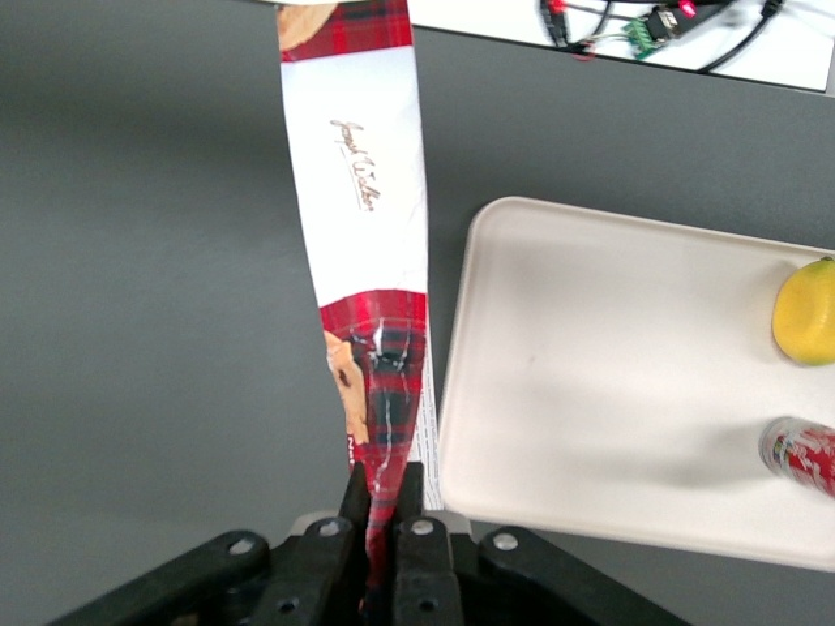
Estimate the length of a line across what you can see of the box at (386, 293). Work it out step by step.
Actual size ≈ 2.8 cm
Edges: (317, 299), (426, 290)
Size in pixels = √((426 − 317)² + (299 − 290)²) = 109 px
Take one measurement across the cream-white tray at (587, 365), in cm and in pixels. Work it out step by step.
Actual size ≈ 27.2 cm
Edges: (630, 541), (676, 226)
Size in pixels = √((676 − 630)² + (541 − 226)²) = 318 px
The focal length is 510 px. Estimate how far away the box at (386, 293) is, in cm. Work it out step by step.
Distance from the camera = focal length × actual size ÷ size in pixels = 510 × 2.8 ÷ 109 = 13.1 cm
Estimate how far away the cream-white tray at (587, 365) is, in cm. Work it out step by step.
Distance from the camera = focal length × actual size ÷ size in pixels = 510 × 27.2 ÷ 318 = 43.6 cm
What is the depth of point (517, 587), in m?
0.099
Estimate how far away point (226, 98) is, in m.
0.416
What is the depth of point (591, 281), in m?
0.425
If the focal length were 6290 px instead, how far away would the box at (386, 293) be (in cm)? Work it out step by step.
Distance from the camera = focal length × actual size ÷ size in pixels = 6290 × 2.8 ÷ 109 = 161.6 cm
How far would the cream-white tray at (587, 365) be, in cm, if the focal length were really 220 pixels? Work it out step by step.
Distance from the camera = focal length × actual size ÷ size in pixels = 220 × 27.2 ÷ 318 = 18.8 cm
